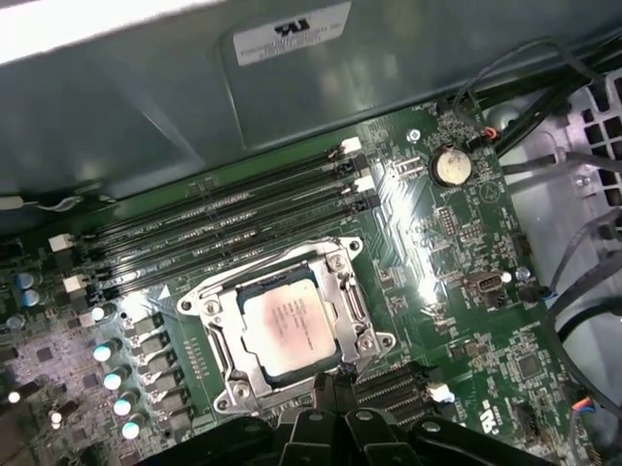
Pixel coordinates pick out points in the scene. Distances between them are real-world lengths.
**Question:** How far are the spot at (373, 65) and the spot at (543, 371) from each other? Round it. Write numbers in words.
**Answer:** eight inches

**Question:** Check if the spot at (373, 65) is closer to camera than the spot at (95, 321). (yes/no)
**Answer:** yes

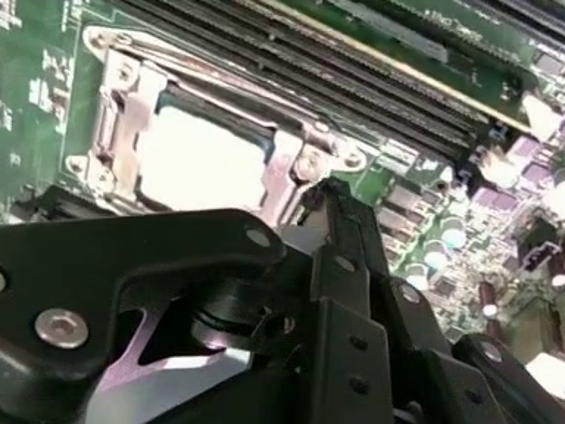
**Question:** How far are the spot at (36, 402) and the spot at (383, 31) from each other? Round it. Write numbers in words.
**Answer:** five inches

**Question:** Check if the spot at (400, 237) is closer to camera than the spot at (36, 402). (yes/no)
**Answer:** no

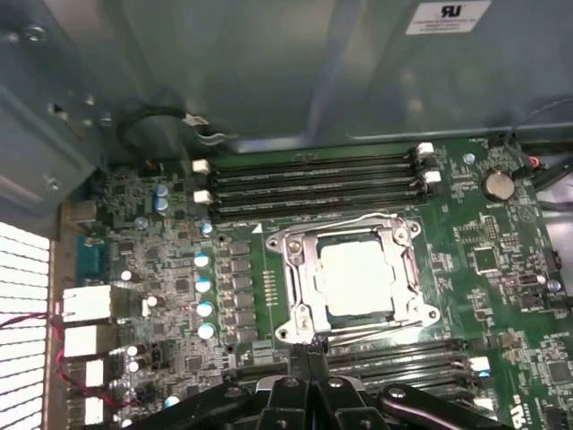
**Question:** How far are the spot at (302, 247) and the spot at (556, 325) from each other? Round it. Write numbers in words.
**Answer:** seven inches

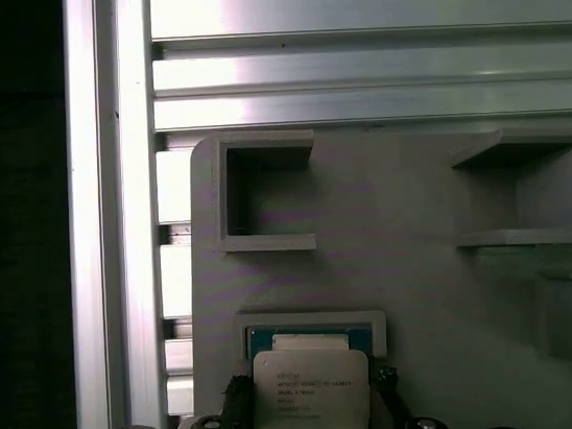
**Question:** How far are the spot at (323, 402) and the spot at (442, 161) from each other? Round it. Write numbers in words.
**Answer:** four inches

